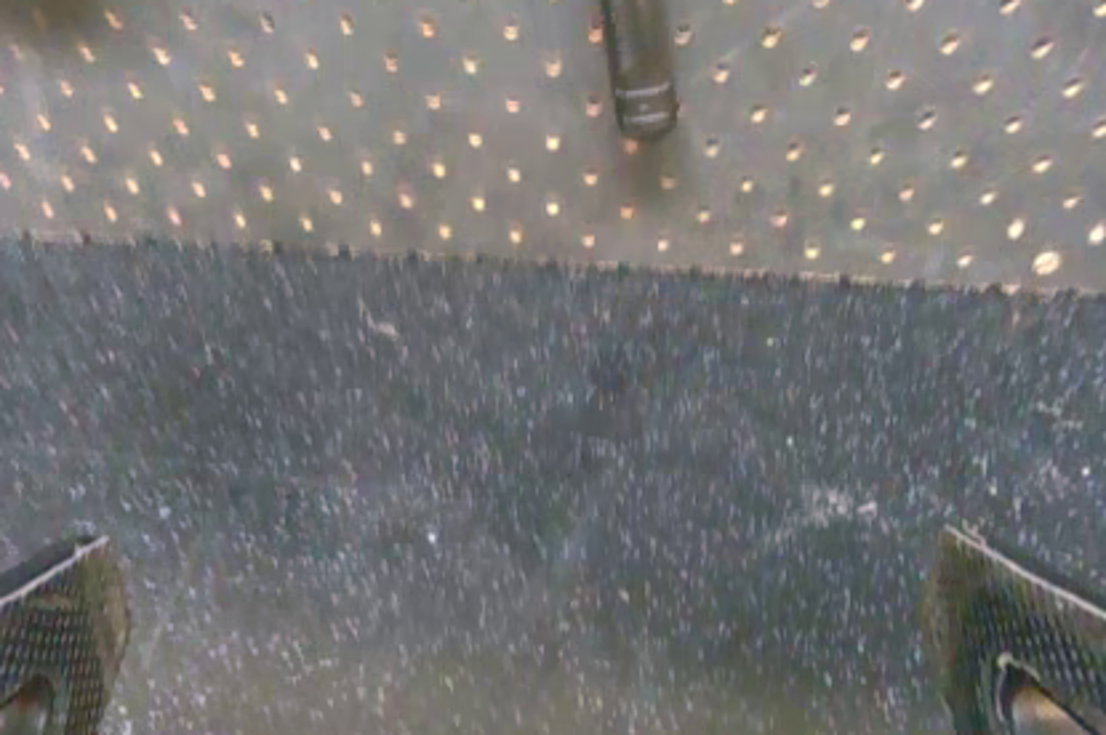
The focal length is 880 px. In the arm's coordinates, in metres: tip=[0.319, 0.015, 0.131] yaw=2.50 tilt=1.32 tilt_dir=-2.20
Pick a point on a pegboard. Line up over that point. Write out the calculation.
Pegboard: at (195, 17)
Where the gripper would land: below the picture
Gap right in the picture ~ -0.111 m
Gap up in the picture ~ 0.208 m
Picture right, in the arm's axes = (cos(yaw), sin(yaw)) = (cos(2.50), sin(2.50)) = (-0.801, 0.598)
Picture up, in the arm's axes = (-sin(yaw), cos(yaw)) = (-0.598, -0.801)
Move = gap right * picture right + gap up * picture up = -0.111 * (-0.801, 0.598) + 0.208 * (-0.598, -0.801) = (-0.035, -0.233) m
Goal = tip + move = (0.319, 0.015) + (-0.035, -0.233) = (0.284, -0.218) m
Length of the move = sqrt((-0.035)**2 + (-0.233)**2) = 0.236 m
Lined up before the move (within 0.02 m)? 0.236 >= 0.02, so no
